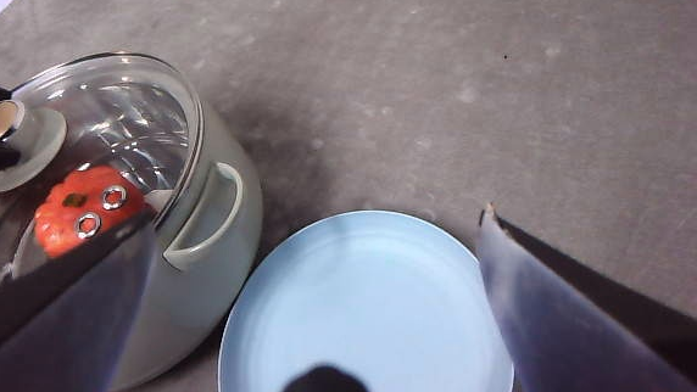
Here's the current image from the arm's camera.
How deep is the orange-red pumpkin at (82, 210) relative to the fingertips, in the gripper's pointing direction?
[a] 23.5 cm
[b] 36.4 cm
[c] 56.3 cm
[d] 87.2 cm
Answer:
a
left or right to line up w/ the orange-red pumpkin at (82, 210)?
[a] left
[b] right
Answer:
a
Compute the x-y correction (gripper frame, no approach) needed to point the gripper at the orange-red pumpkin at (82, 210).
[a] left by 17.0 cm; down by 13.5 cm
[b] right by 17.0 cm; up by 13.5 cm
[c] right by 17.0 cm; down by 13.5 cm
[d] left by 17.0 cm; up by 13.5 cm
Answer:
a
